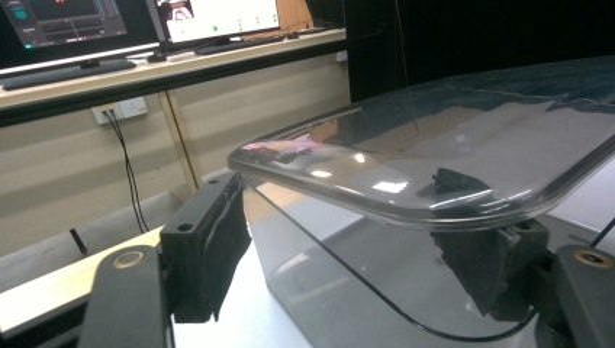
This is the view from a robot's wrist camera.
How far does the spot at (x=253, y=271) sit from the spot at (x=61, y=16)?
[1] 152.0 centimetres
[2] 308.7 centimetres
1
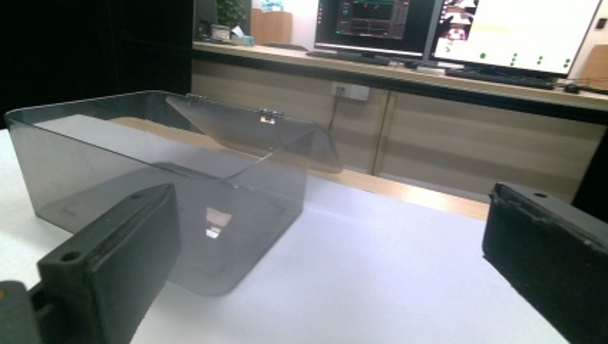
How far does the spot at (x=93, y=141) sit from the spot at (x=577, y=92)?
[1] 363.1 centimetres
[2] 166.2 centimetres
2
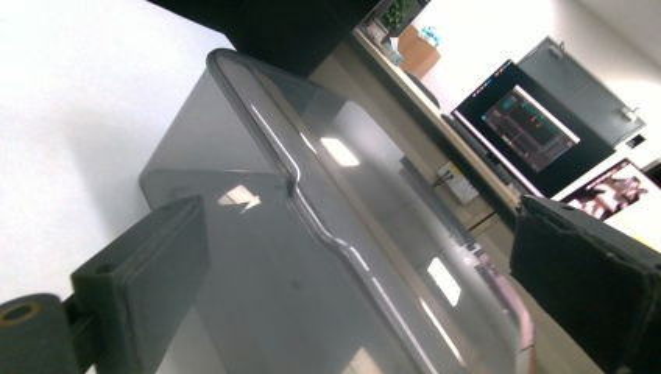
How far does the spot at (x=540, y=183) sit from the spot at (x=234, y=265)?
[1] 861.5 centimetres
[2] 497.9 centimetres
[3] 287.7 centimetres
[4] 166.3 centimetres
4
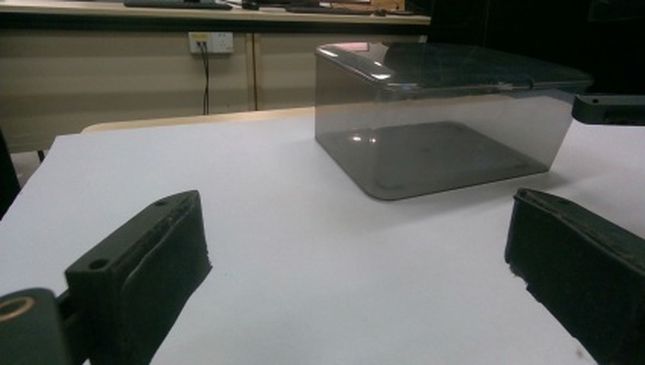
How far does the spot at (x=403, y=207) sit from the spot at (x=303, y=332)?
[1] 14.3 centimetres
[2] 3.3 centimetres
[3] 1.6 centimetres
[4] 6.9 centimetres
1
